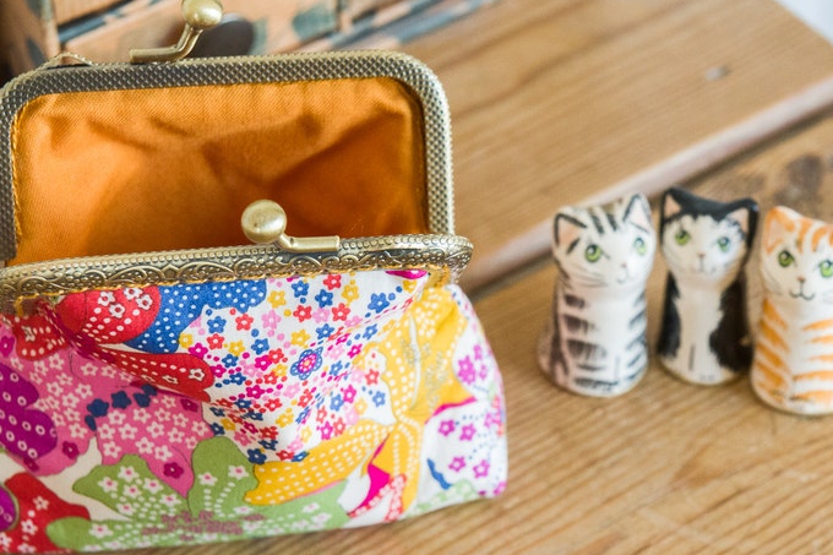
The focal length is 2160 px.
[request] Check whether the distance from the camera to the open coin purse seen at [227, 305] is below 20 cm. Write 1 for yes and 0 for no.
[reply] 0
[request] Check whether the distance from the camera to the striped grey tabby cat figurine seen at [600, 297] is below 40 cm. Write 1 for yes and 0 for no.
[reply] 0
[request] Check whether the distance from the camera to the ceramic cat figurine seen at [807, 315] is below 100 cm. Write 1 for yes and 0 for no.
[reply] 1
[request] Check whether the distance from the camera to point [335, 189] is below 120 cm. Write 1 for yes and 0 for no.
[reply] 1
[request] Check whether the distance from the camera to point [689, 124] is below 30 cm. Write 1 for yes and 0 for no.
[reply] 0
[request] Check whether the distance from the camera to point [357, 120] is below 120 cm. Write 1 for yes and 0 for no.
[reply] 1
